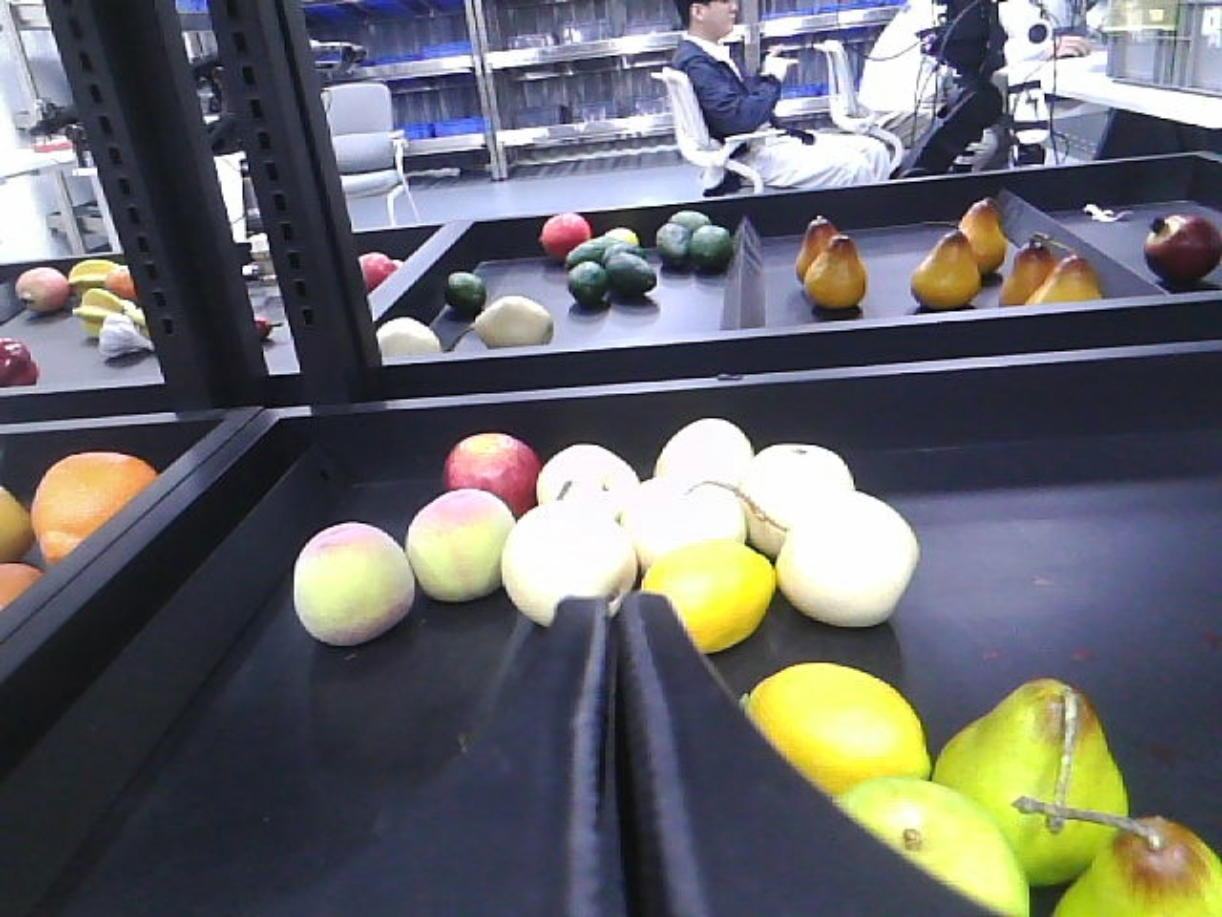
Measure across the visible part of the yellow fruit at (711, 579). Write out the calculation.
True size ≈ 6.3 cm
Endpoints: (682, 548), (755, 627)
Size in pixels = √((755 − 682)² + (627 − 548)²) = 108 px
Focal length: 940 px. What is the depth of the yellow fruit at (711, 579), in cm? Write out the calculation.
Depth = focal length × true size ÷ size in pixels = 940 × 6.3 ÷ 108 = 54.8 cm
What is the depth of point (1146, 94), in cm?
215.5
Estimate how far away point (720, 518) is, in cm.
61.3
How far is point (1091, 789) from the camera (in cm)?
37.4
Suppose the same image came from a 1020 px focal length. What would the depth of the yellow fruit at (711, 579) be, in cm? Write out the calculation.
Depth = focal length × true size ÷ size in pixels = 1020 × 6.3 ÷ 108 = 59.5 cm
